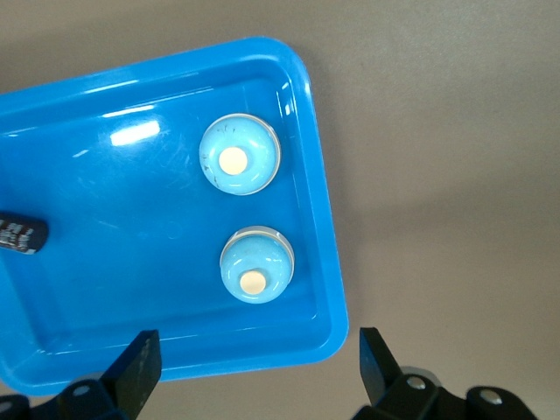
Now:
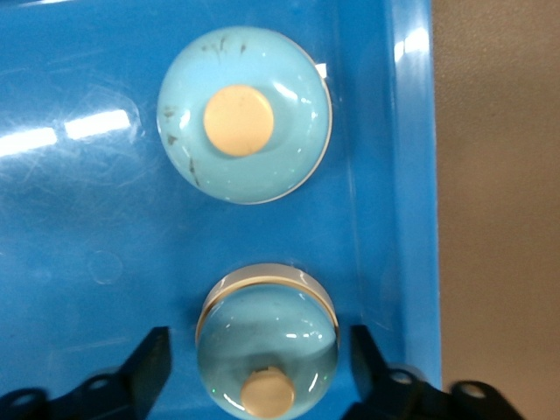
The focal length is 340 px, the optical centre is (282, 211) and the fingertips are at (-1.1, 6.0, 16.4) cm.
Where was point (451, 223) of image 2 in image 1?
[342, 200]
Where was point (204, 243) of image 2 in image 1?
[223, 215]
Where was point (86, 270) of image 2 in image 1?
[164, 232]
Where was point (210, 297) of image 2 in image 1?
[227, 242]
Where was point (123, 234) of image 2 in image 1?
[182, 212]
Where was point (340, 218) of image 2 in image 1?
[292, 201]
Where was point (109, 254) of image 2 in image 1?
[175, 223]
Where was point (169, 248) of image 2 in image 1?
[205, 218]
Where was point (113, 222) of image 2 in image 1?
[177, 206]
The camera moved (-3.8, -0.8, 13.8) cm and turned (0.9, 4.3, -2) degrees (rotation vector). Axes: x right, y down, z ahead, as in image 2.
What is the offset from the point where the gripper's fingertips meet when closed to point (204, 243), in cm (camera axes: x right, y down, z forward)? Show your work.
Match in image 1: (223, 215)
Lens distortion: small
With the camera's turn undone = (223, 215) rotated by (-0.9, -4.3, 2) degrees = (196, 218)
Shift in y = 218 - 243 = -25 px
Pixels from centre = 218 - 211 = 7 px
Depth = (focal length * move down - pixels from centre * move ahead) / shift = (340 * (-0.8) - 7 * 13.8) / (-25) = (-272 - 96.6) / (-25) = -368.6 / (-25) = 14.7 cm
Right of the camera = (x - centre x) * depth / focal length = (204 - 282) * 14.7 / 340 = -3.4 cm
Down from the camera = (y - centre y) * depth / focal length = (243 - 211) * 14.7 / 340 = 1.4 cm
From the fingertips = (right, down, depth) - fingertips = (-3.4, 1.4, 14.7) - (-1.1, 6.0, 16.4) = (-2.3, -4.6, -1.7) cm
If I closed now, would that point be between the fingertips? no
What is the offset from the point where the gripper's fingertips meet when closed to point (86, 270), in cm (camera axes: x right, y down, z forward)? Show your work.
Match in image 1: (164, 232)
Lens distortion: small
With the camera's turn undone = (164, 232) rotated by (-0.9, -4.3, 2) degrees = (134, 233)
Shift in x = 134 - 86 = 48 px
Pixels from centre = 134 - 282 = -148 px
Depth = (focal length * move right - pixels from centre * move ahead) / shift = (340 * (-3.8) - (-148) * 13.8) / 48 = (-1292 - (-2042.4)) / 48 = 750.4 / 48 = 15.6 cm
Right of the camera = (x - centre x) * depth / focal length = (86 - 282) * 15.6 / 340 = -9.0 cm
Down from the camera = (y - centre y) * depth / focal length = (270 - 211) * 15.6 / 340 = 2.7 cm
From the fingertips = (right, down, depth) - fingertips = (-9.0, 2.7, 15.6) - (-1.1, 6.0, 16.4) = (-7.9, -3.3, -0.8) cm
If I closed now, would that point be between the fingertips? no
